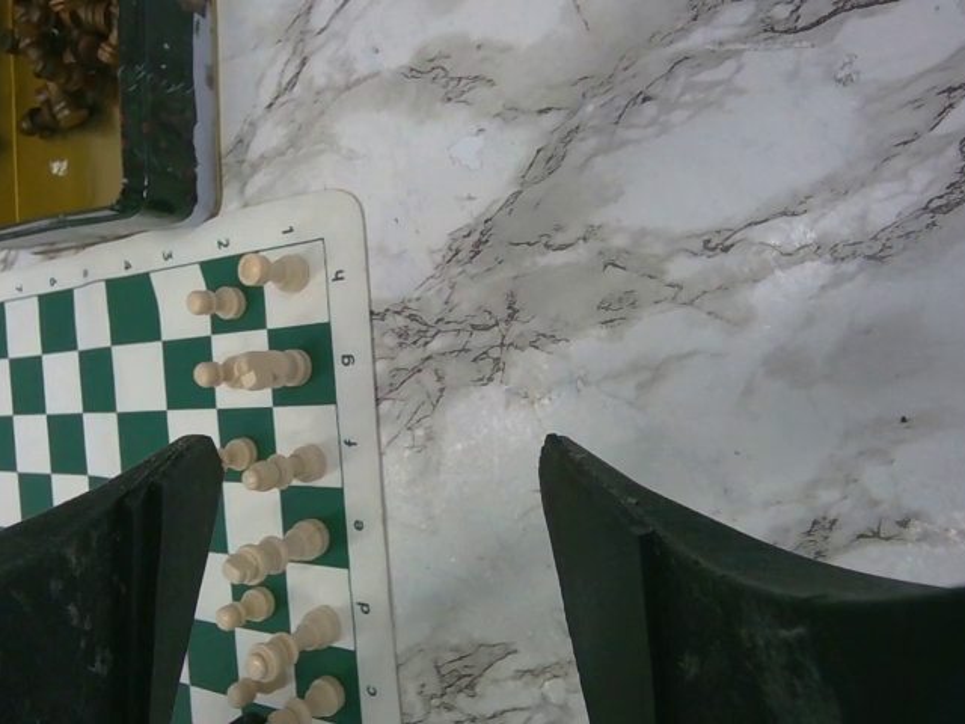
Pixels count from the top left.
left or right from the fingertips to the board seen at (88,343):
left
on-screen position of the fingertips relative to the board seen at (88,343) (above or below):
below
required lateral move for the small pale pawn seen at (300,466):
left
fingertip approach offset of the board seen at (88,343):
0.17 m
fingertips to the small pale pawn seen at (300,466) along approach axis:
0.07 m
